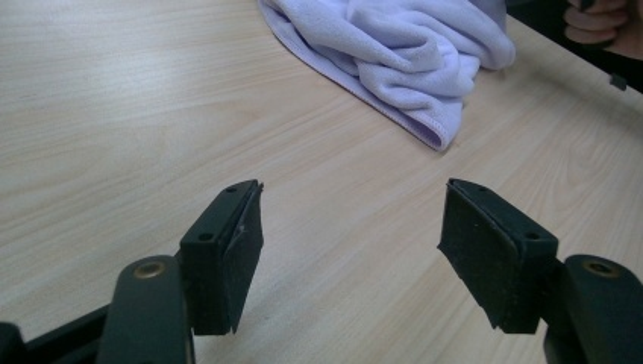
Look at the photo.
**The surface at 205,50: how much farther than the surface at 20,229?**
10.7 centimeters

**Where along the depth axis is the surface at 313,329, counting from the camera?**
13.7 centimeters

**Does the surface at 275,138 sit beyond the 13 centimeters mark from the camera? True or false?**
true

